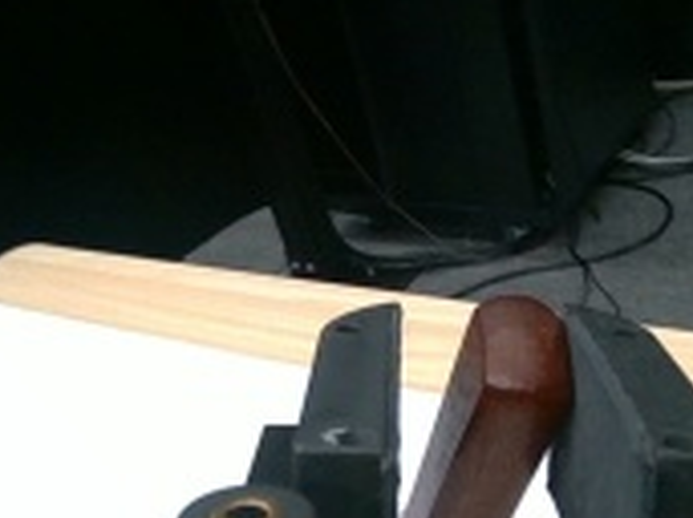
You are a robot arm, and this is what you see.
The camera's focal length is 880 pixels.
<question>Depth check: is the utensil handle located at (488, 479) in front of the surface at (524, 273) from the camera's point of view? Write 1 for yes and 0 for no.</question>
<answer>1</answer>
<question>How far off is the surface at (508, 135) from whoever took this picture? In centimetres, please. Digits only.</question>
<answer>158.0</answer>
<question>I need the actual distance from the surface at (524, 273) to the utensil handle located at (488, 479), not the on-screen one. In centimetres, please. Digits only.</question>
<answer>165.3</answer>
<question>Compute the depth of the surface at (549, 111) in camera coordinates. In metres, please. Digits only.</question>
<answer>1.567</answer>
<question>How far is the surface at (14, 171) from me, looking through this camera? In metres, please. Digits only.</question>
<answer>1.360</answer>
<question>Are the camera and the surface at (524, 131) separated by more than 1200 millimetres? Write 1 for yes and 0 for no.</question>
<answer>1</answer>
